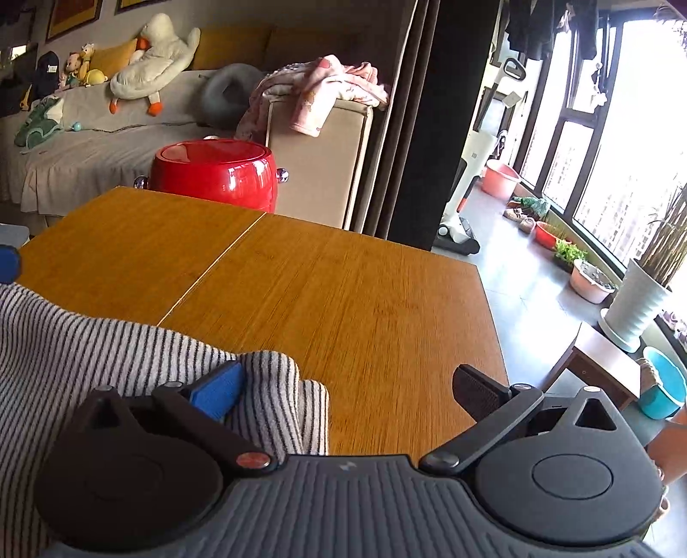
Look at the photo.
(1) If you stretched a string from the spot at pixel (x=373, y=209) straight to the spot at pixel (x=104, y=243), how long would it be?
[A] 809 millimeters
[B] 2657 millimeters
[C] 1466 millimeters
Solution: [A] 809 millimeters
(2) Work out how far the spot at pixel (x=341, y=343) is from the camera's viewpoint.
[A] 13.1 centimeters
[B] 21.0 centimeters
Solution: [B] 21.0 centimeters
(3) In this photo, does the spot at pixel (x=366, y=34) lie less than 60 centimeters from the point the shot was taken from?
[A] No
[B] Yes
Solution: [A] No
